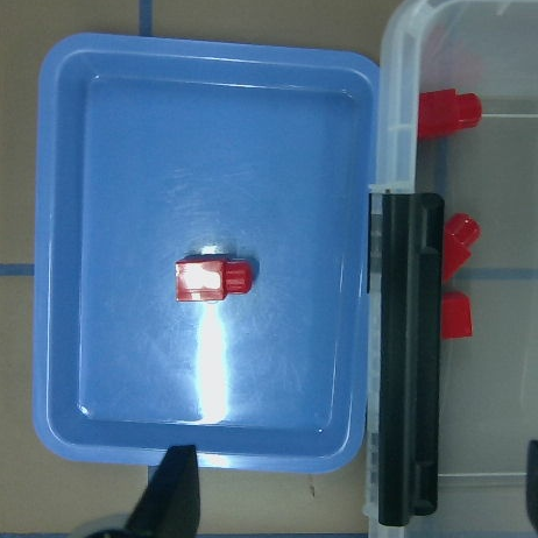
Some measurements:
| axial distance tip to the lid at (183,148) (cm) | 29 |
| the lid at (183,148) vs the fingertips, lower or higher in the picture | higher |
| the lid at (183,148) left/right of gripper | left |
